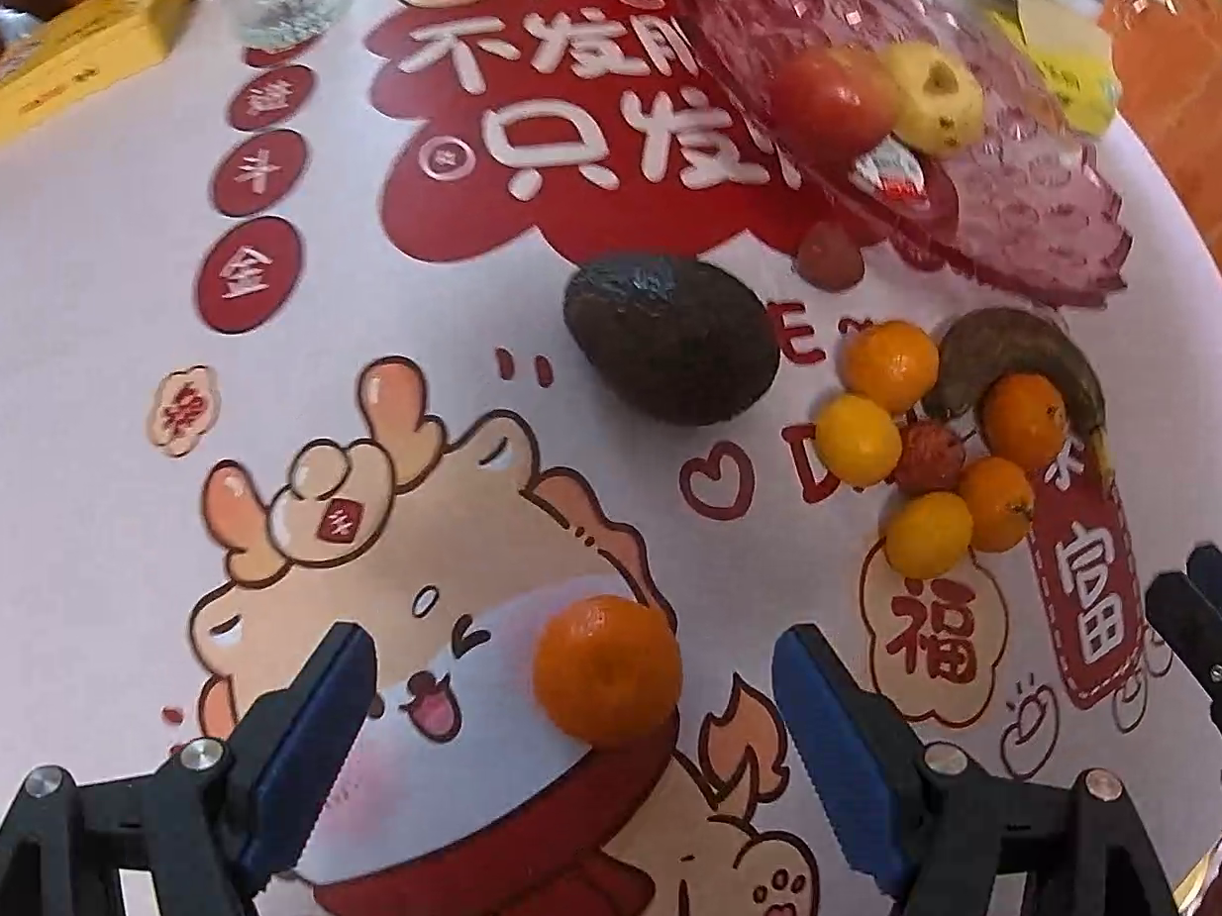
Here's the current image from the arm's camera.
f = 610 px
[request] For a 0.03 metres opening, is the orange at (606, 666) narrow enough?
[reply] No.
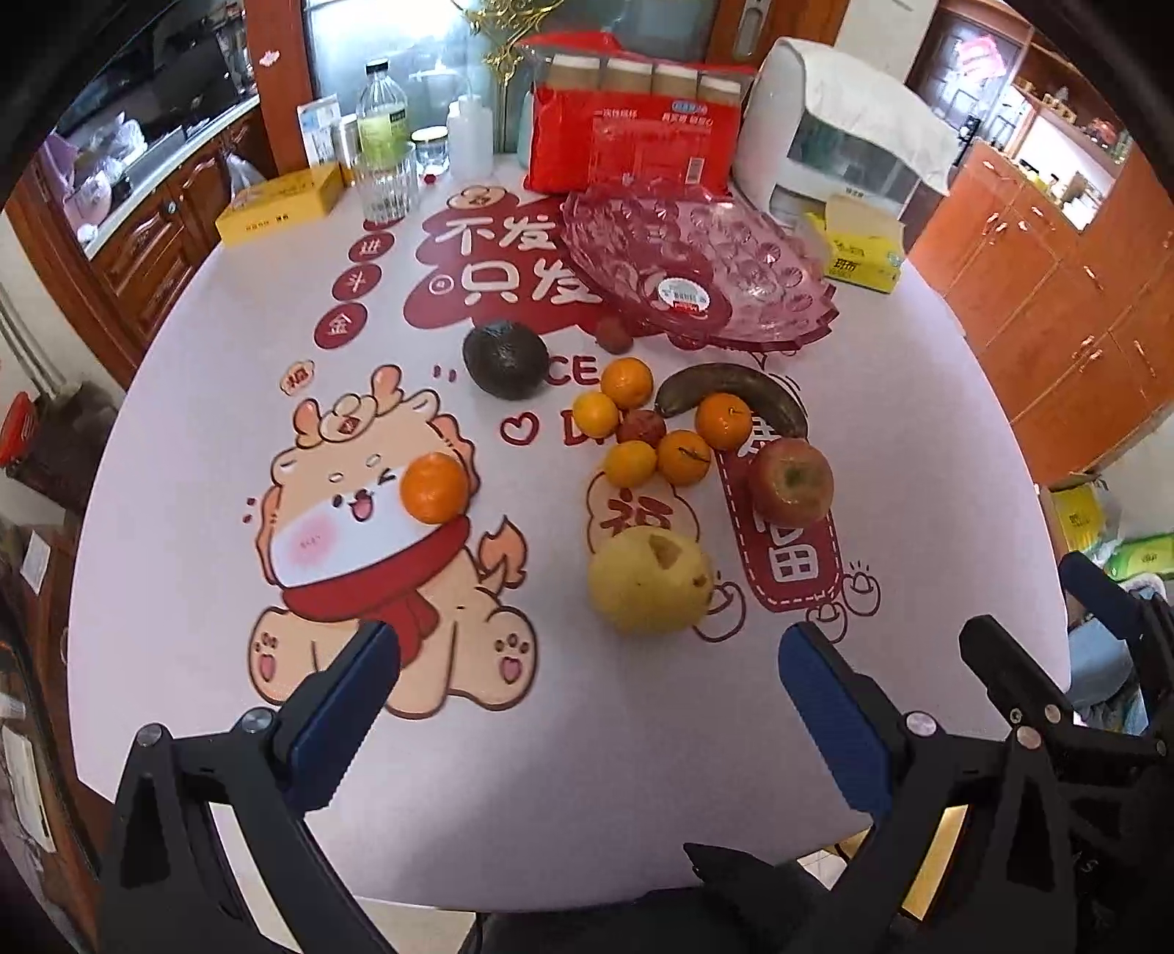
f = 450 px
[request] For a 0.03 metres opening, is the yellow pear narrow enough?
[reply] No.
